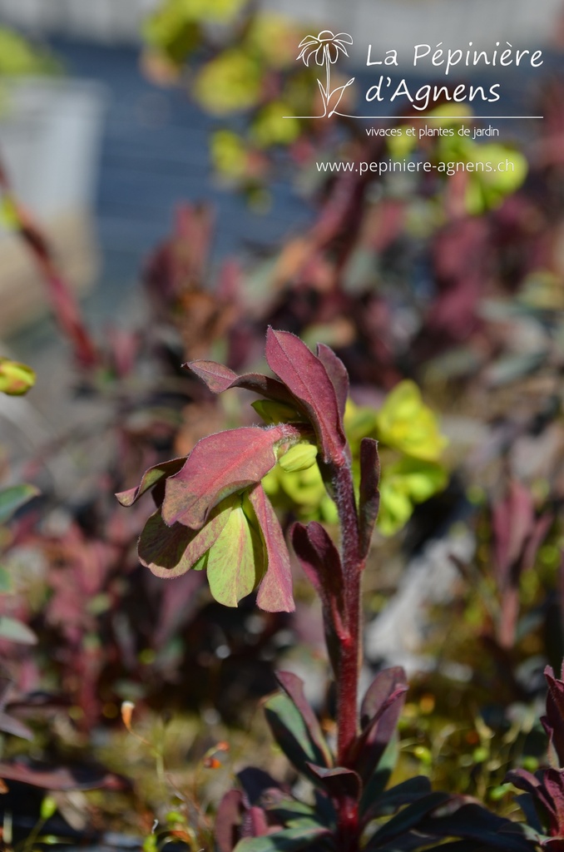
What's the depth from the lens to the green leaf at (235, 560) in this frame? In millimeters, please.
231 mm

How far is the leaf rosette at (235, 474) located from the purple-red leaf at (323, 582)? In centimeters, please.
4.3 cm

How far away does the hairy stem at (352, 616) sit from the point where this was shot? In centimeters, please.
25.6 cm

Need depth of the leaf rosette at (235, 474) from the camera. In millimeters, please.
223 mm

